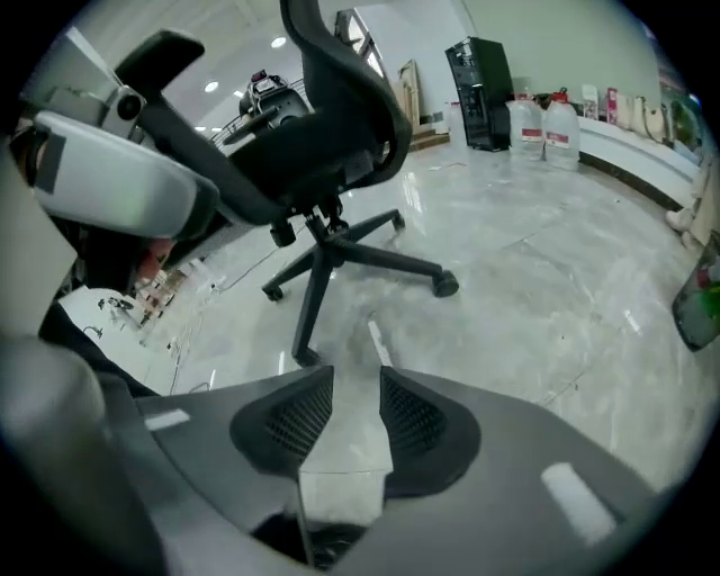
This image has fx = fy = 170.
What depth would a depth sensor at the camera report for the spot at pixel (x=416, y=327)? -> ~40.7 cm
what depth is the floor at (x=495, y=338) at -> ~30.8 cm
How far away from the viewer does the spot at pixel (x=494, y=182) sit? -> ~72.0 cm
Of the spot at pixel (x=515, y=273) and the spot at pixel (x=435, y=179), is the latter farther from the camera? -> Yes
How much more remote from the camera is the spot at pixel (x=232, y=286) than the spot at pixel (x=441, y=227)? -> ~45.5 cm
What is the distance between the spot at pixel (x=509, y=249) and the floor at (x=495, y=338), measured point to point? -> ~31.9 cm
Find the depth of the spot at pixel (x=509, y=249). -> ~43.3 cm
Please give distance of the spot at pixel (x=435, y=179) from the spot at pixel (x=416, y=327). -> ~107.6 cm
